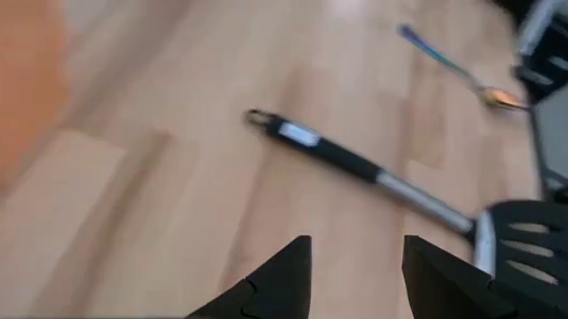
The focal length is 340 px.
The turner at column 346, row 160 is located 20.1cm from the end effector's fingertips.
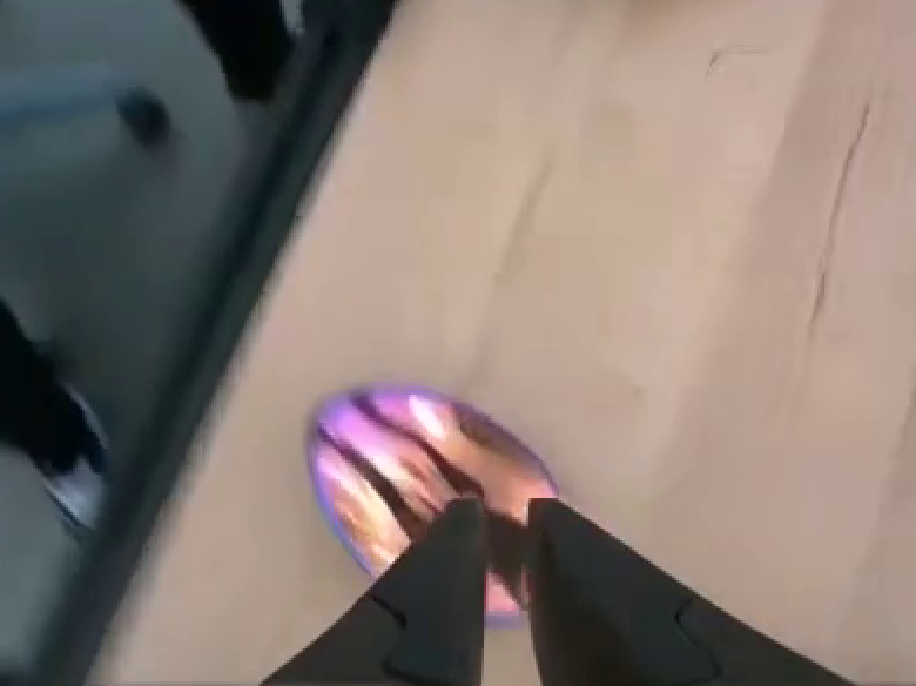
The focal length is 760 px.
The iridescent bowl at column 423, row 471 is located 5.2cm from the end effector's fingertips.
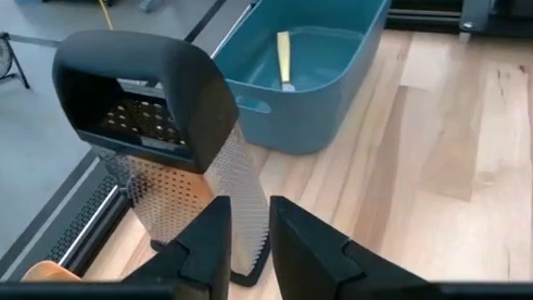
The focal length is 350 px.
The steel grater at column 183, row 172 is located 11.7cm from the end effector's fingertips.
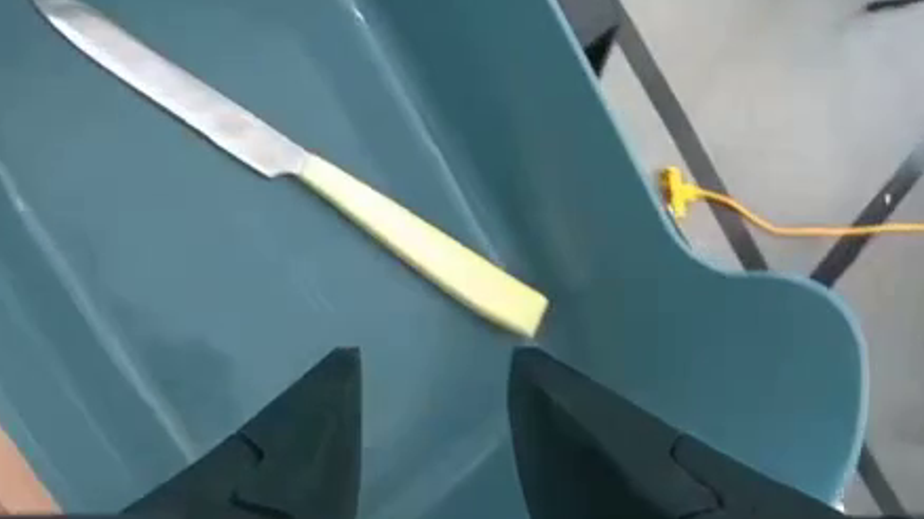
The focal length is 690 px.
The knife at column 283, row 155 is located 15.6cm from the end effector's fingertips.
